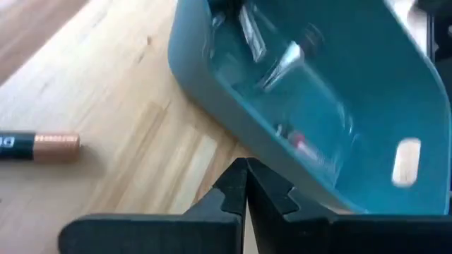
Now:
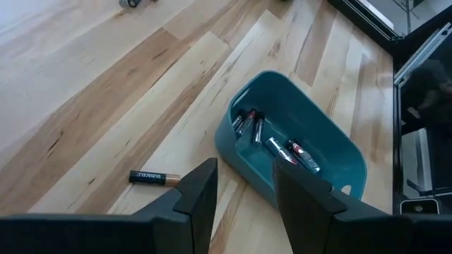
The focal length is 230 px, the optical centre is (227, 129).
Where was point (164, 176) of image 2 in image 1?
[30, 139]
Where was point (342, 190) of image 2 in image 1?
[399, 149]
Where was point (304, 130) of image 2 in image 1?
[336, 44]
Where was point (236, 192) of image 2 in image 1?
[216, 160]
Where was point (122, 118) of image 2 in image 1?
out of view
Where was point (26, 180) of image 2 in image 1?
out of view
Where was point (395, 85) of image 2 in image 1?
out of view
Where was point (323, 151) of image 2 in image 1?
[362, 83]
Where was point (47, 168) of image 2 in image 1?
out of view
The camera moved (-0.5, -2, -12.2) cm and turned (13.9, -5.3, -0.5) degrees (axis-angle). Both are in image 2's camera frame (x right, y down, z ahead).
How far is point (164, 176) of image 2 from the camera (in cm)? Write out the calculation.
Same point in image 1: (30, 139)
Lens distortion: small
Without the rotation = (30, 139) rotated by (-13.9, 5.3, 0.5) degrees = (57, 192)
Parallax in x = 57 - 164 = -107 px
Pixels from centre = 57 - 227 = -170 px
Depth = (focal length * move right - pixels from centre * move ahead) / parallax = (230 * (-0.5) - (-170) * (-12.2)) / (-107) = (-115 - 2074) / (-107) = -2189 / (-107) = 20.5 cm
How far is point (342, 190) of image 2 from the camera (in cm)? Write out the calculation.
Same point in image 1: (399, 149)
Lens distortion: small
Without the rotation = (399, 149) rotated by (-13.9, 5.3, 0.5) degrees = (446, 214)
Parallax in x = 446 - 342 = 104 px
Pixels from centre = 446 - 227 = 219 px
Depth = (focal length * move right - pixels from centre * move ahead) / parallax = (230 * (-0.5) - 219 * (-12.2)) / 104 = (-115 - (-2671.8)) / 104 = 2556.8 / 104 = 24.6 cm
